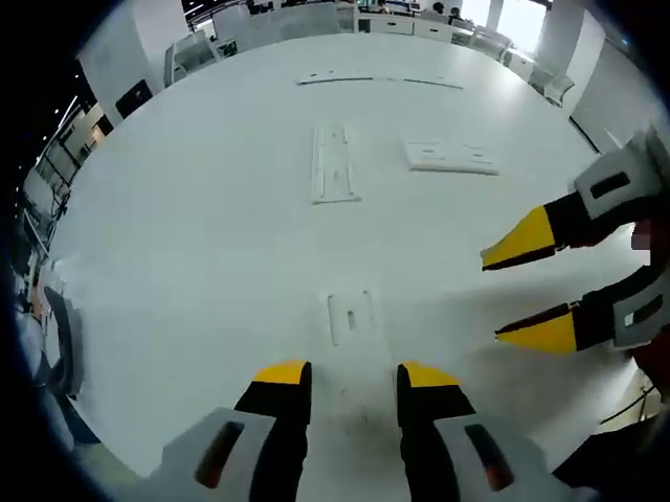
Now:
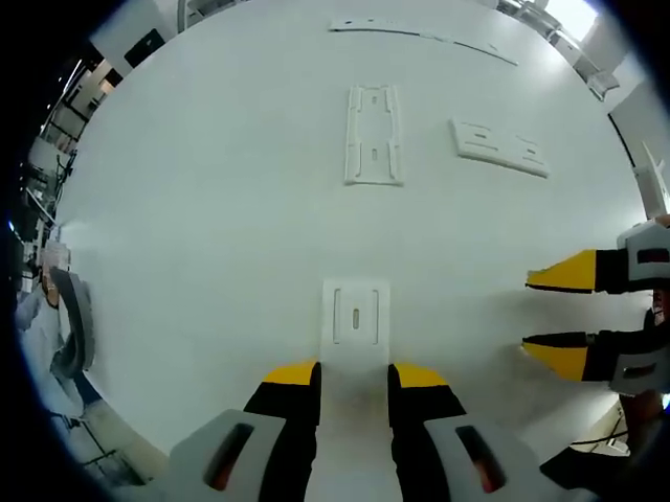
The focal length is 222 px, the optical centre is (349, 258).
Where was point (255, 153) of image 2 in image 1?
[236, 186]
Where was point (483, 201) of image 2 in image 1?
[437, 202]
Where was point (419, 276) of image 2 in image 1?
[386, 272]
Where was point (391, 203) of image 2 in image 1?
[353, 214]
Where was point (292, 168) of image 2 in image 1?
[268, 196]
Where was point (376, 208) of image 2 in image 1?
[340, 220]
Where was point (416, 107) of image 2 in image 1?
[370, 136]
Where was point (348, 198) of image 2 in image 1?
[316, 214]
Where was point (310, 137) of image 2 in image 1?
[282, 170]
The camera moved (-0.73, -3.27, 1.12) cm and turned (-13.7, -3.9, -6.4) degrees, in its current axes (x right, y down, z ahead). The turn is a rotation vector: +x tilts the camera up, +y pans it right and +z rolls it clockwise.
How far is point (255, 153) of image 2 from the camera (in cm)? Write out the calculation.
Match in image 1: (236, 186)
Lens distortion: too large to triangulate
Depth by eye ≈ 14.6 cm
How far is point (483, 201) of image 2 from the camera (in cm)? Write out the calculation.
Match in image 1: (437, 202)
Lens distortion: too large to triangulate
Depth by eye ≈ 13.3 cm
